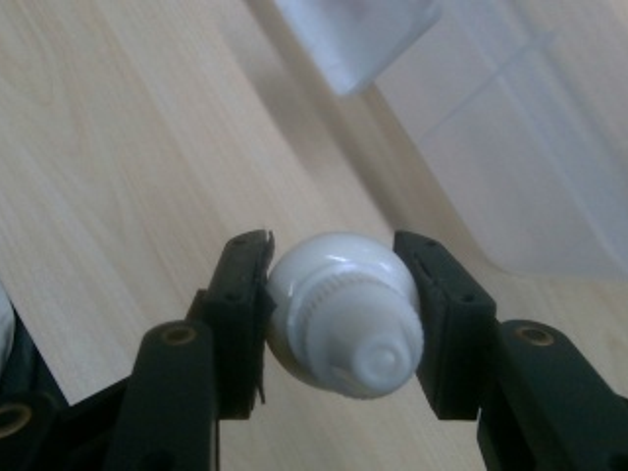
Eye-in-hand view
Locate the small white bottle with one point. x=346, y=314
